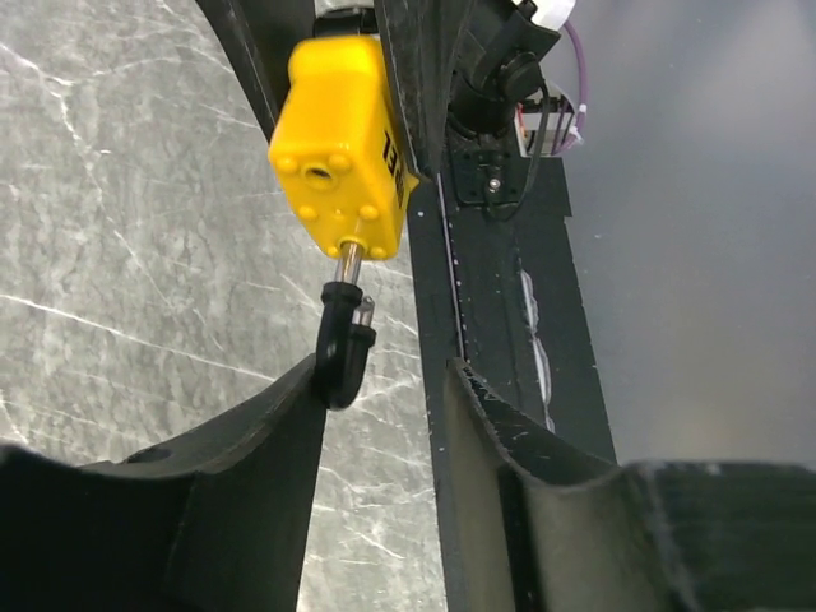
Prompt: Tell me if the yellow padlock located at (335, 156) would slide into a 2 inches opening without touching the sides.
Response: yes

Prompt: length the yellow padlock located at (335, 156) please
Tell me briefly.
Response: It's 2.1 inches long.

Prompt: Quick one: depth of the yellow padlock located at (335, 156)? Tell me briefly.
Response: I'd estimate 4.3 inches.

